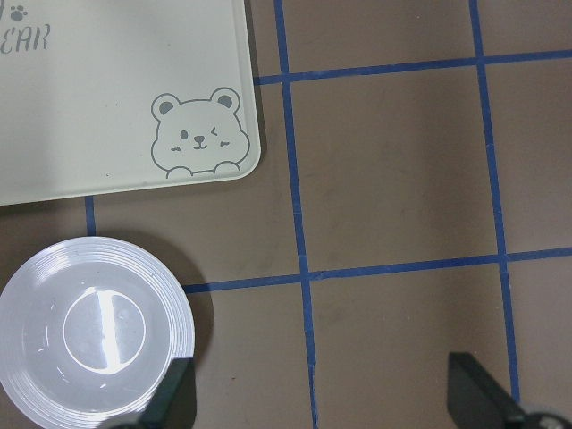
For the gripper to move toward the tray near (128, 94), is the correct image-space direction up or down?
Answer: up
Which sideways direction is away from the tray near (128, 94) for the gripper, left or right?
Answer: right
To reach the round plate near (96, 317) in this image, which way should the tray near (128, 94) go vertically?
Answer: down
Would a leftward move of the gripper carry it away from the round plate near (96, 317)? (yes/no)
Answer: No
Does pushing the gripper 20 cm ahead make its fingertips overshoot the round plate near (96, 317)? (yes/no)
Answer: No
